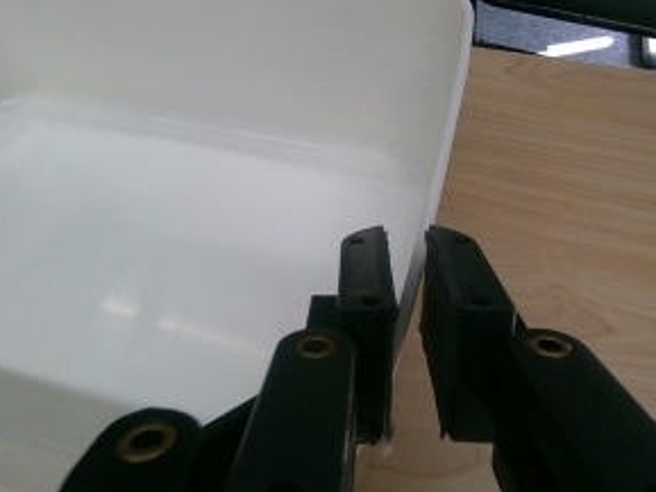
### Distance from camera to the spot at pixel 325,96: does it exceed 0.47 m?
no

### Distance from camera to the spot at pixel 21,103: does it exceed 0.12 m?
yes

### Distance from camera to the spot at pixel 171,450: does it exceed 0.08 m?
no

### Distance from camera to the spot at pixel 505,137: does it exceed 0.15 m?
yes

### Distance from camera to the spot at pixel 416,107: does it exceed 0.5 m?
no

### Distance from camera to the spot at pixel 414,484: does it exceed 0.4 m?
no

